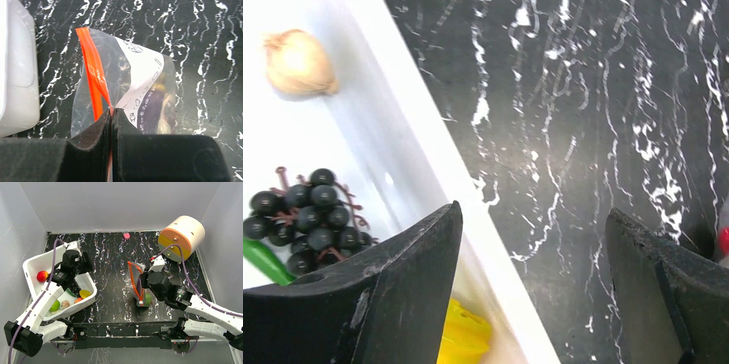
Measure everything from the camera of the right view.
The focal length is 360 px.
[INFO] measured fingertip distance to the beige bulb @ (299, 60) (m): 0.235
